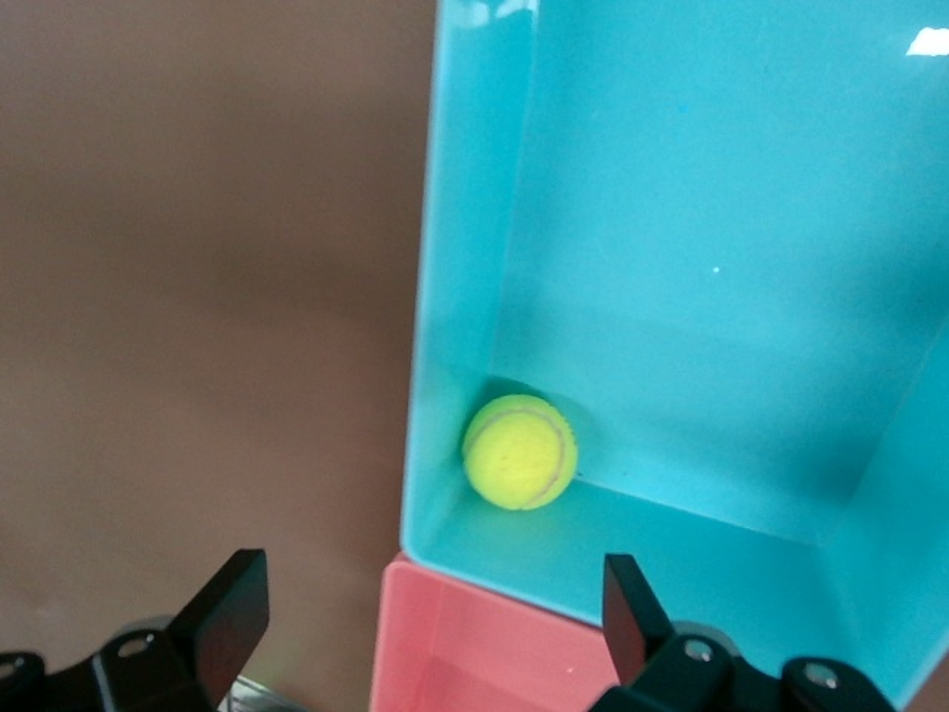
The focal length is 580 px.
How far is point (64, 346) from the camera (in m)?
0.468
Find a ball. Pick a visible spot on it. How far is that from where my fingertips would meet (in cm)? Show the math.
Where the fingertips would meet: at (440, 567), depth ≈ 16.4 cm
Ball: at (518, 453), depth ≈ 30.6 cm
Forward = object depth − fingertip depth = 30.6 − 16.4 = 14.2 cm
Right of the fingertips ≈ 3.2 cm
Down from the fingertips ≈ -0.9 cm
Distance = √(forward² + right² + down²) = √(14.2² + 3.2² + (-0.9)²) = 14.6 cm
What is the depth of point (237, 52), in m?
0.317
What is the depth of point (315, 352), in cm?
38.6
